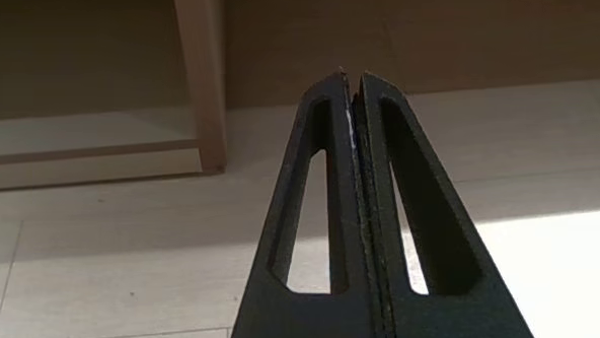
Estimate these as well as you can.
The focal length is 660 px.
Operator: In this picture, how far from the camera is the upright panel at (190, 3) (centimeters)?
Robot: The depth is 76.3 cm.
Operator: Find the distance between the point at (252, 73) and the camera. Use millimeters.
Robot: It's about 1134 mm away.
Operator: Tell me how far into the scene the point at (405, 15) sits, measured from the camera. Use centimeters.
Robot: It's roughly 122.8 cm from the lens.
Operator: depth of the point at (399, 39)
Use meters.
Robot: 1.184 m.
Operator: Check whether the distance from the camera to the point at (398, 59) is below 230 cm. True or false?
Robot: true
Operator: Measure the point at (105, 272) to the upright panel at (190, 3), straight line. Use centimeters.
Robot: My estimate is 37.3 cm.
